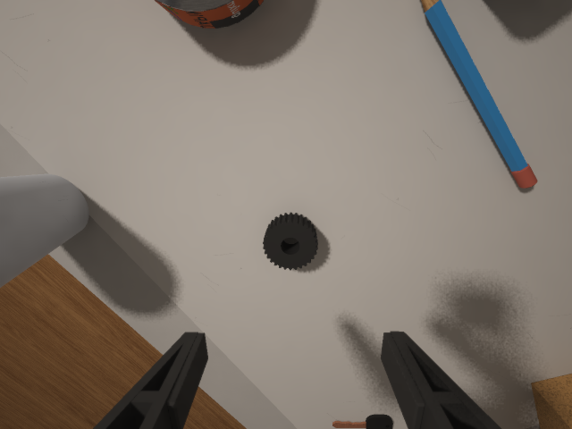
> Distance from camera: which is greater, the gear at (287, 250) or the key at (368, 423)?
The key, I'd say.
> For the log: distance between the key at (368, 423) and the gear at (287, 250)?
Estimated: 0.21 meters.
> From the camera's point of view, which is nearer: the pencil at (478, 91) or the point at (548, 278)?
The pencil at (478, 91) sits closer.
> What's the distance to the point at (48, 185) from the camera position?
Close to 0.18 meters.
